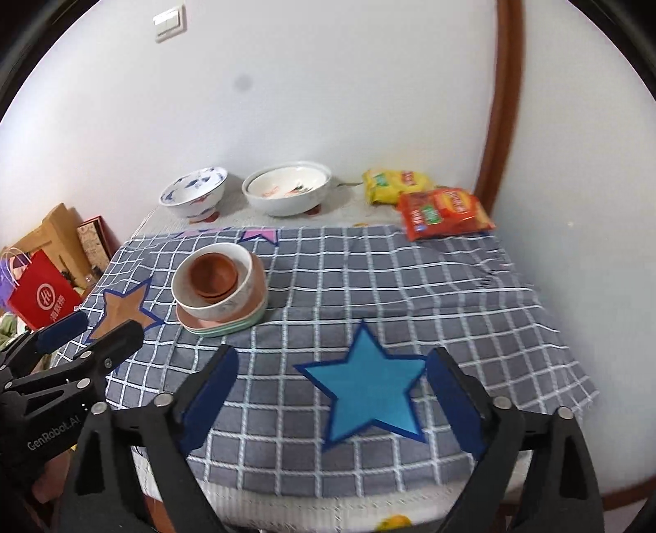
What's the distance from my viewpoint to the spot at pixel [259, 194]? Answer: Around 22.3in.
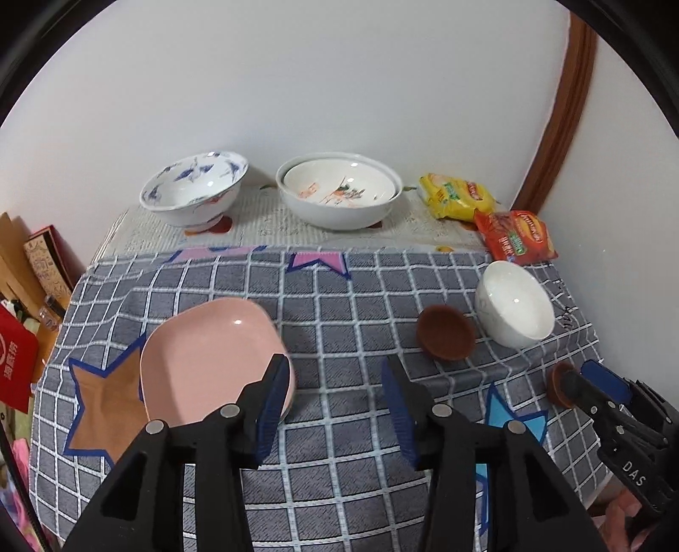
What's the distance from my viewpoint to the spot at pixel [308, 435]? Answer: Around 8.3in.
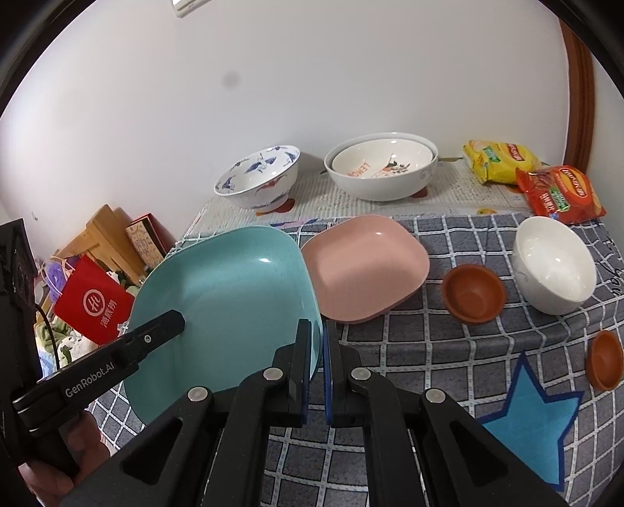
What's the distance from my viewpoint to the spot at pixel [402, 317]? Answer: Around 9.3in.
